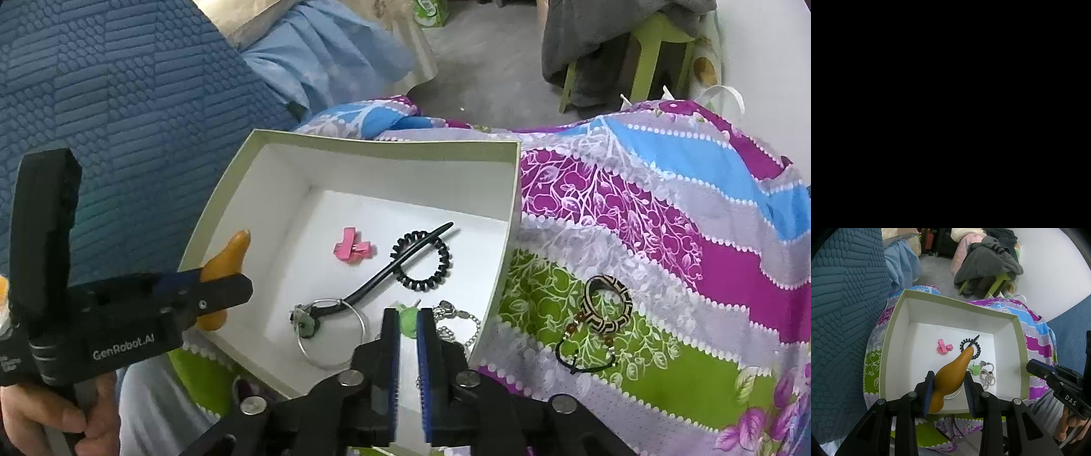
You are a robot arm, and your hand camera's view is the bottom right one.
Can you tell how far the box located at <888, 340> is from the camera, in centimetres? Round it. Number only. 13
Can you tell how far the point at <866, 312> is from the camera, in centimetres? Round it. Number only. 15
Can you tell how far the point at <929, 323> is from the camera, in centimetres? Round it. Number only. 26
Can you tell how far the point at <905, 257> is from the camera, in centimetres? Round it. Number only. 28
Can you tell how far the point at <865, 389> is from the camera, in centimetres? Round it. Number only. 11
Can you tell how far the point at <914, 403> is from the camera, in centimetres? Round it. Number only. 7
